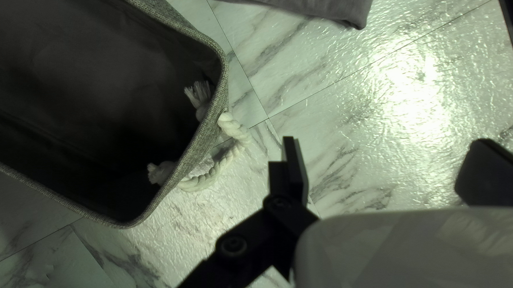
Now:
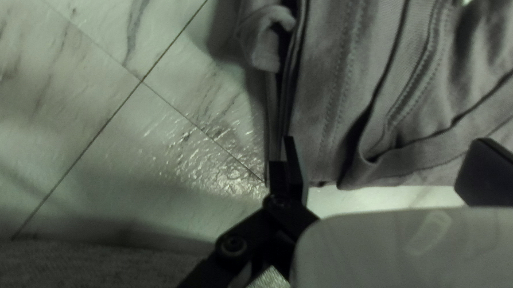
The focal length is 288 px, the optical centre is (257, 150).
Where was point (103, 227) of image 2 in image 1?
out of view
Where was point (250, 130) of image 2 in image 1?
out of view
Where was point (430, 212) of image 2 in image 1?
on the gripper
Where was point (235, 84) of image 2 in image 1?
out of view
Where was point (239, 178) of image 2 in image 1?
out of view
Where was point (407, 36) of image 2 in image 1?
out of view
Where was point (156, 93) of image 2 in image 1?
out of view
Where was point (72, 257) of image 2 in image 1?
out of view
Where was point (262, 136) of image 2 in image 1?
out of view
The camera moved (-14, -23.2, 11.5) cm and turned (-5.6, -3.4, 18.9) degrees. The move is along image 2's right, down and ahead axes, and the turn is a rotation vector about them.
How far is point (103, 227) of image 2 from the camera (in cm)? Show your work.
Match in image 1: out of view, so can't triangulate
Estimated depth ~ 19.8 cm
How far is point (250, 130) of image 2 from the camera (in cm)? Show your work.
Match in image 1: out of view, so can't triangulate
Estimated depth ~ 18.6 cm
